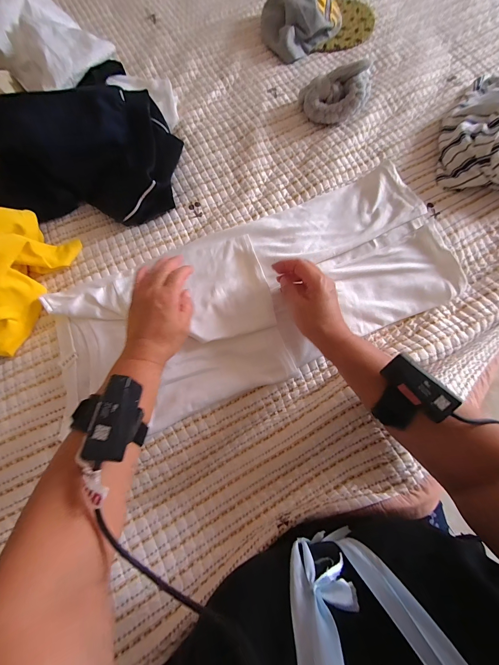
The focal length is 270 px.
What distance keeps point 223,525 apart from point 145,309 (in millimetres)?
320

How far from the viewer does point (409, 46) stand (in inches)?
23.29

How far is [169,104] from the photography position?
0.546 m

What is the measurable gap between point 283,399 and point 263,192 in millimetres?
368

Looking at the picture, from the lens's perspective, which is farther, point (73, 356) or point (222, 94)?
point (222, 94)

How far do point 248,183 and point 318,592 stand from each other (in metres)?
0.561

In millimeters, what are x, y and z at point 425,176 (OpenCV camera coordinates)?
(317, -281, 490)

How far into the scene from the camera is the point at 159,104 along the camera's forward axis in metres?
0.545

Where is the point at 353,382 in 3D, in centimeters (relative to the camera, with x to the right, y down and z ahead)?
(12.8, 6.1, 33.5)

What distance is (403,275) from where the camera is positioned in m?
0.432

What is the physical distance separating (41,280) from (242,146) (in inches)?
17.22

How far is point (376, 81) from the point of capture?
22.16 inches

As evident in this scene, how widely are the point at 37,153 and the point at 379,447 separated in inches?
26.74

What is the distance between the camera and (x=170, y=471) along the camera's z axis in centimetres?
38.5

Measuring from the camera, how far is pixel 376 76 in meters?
0.570

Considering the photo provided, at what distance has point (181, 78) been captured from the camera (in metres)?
0.595

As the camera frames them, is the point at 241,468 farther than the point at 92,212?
No

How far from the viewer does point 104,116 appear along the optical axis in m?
0.422

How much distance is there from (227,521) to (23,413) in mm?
320

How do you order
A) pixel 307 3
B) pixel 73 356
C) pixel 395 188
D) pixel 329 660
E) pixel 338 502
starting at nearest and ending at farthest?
pixel 329 660 → pixel 338 502 → pixel 73 356 → pixel 395 188 → pixel 307 3

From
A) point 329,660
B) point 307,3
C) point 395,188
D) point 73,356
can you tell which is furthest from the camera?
point 307,3

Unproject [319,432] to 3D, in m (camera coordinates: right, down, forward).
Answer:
(0.099, 0.141, 0.385)

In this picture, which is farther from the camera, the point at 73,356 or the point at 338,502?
the point at 73,356
